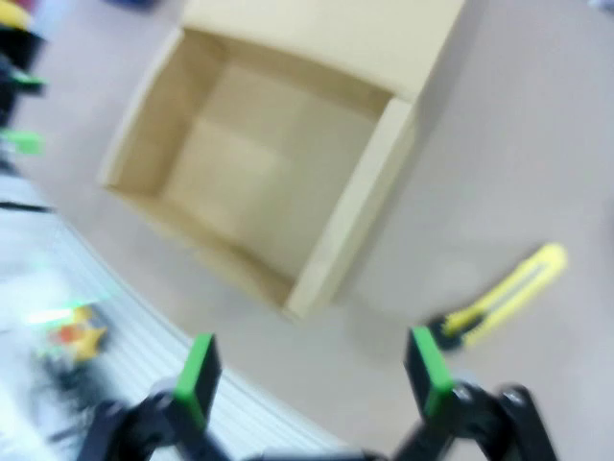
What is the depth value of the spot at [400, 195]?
30.8 cm.
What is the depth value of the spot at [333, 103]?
32.5 cm.
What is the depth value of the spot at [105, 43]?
43.2 cm.
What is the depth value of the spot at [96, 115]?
43.1 cm.
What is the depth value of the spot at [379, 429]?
31.5 cm.
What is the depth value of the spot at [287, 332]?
34.5 cm.
